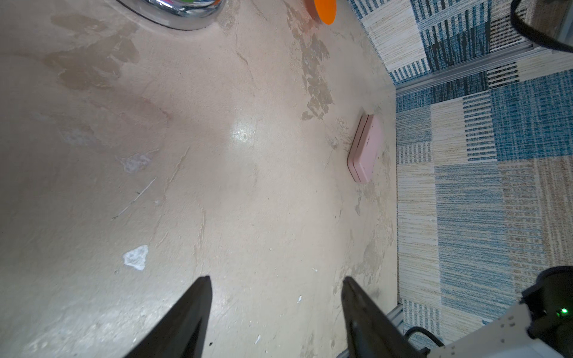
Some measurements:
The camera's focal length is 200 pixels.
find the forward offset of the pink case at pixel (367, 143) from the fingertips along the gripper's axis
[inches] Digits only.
13.9
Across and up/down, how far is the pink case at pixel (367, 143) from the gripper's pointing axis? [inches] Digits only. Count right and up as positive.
[7.7, -2.1]
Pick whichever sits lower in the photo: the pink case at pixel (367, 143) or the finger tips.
the finger tips
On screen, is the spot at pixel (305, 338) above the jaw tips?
no
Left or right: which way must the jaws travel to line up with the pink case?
right
